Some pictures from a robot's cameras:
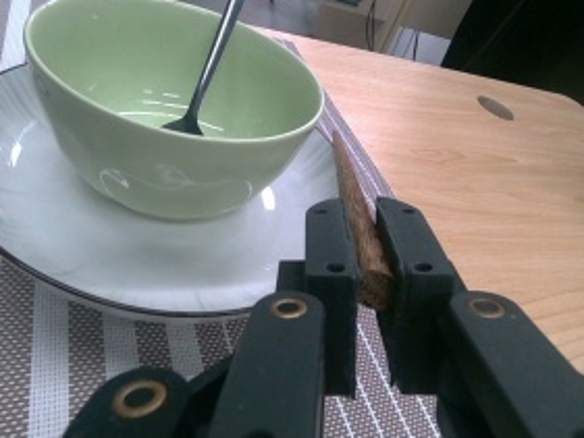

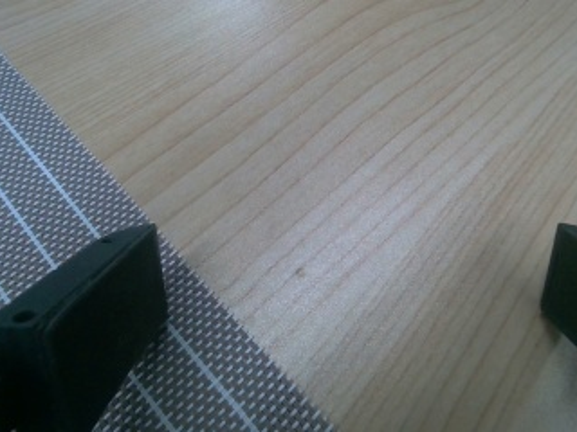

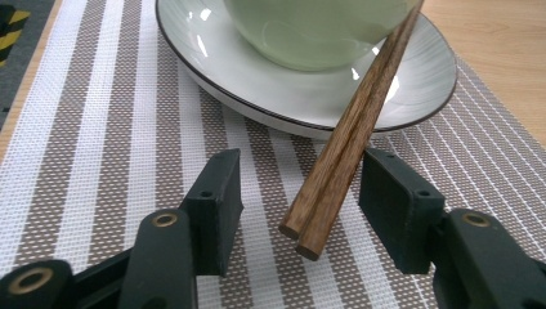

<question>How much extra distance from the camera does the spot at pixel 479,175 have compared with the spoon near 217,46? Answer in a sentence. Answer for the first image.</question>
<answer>Relative to the spoon near 217,46, the spot at pixel 479,175 is further back by 14.4 centimeters.</answer>
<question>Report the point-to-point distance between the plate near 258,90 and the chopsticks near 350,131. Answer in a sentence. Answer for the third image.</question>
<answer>The distance of the plate near 258,90 from the chopsticks near 350,131 is about 7.6 centimeters.</answer>
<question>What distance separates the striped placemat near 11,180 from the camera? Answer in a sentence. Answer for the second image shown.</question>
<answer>The distance from the camera to the striped placemat near 11,180 is 11.8 centimeters.</answer>
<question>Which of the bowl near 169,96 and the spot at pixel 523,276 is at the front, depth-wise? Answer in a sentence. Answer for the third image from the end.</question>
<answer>Of the two, the bowl near 169,96 and the spot at pixel 523,276, the one nearest the camera is the bowl near 169,96.</answer>
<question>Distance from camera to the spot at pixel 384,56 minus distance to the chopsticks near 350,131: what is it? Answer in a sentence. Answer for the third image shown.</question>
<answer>Behind the chopsticks near 350,131, at a greater camera distance, sits the spot at pixel 384,56, by 3.7 centimeters.</answer>
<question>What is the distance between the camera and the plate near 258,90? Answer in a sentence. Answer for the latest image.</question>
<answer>The image puts the plate near 258,90 at a depth of 15.7 centimeters.</answer>
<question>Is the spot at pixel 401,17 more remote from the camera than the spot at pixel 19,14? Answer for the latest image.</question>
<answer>No.</answer>
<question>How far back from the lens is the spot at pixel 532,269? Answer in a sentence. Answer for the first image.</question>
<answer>Looking through the camera, the spot at pixel 532,269 is about 29.8 centimeters away.</answer>
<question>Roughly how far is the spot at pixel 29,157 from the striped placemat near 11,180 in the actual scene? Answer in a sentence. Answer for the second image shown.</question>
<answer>A string stretched from the spot at pixel 29,157 to the striped placemat near 11,180 would measure 0.9 centimeters.</answer>
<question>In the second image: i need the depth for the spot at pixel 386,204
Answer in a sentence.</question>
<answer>The depth at the spot at pixel 386,204 is 10.8 centimeters.</answer>
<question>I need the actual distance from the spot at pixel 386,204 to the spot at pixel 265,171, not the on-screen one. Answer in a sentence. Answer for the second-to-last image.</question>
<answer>Taking depth into account, the spot at pixel 386,204 and the spot at pixel 265,171 are 3.6 centimeters apart.</answer>
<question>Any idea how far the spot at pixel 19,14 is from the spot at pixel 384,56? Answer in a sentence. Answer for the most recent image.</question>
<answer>The spot at pixel 384,56 lies at a distance from the spot at pixel 19,14 of about 149.8 centimeters.</answer>
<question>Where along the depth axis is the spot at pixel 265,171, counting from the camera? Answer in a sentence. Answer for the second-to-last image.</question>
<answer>The spot at pixel 265,171 sits 11.5 centimeters from the camera.</answer>
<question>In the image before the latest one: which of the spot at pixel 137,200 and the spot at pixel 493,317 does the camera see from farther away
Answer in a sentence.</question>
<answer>Of the spot at pixel 137,200 and the spot at pixel 493,317, the camera is farther from the spot at pixel 137,200.</answer>
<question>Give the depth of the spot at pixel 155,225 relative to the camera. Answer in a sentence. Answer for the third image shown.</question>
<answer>The image puts the spot at pixel 155,225 at a depth of 6.2 centimeters.</answer>
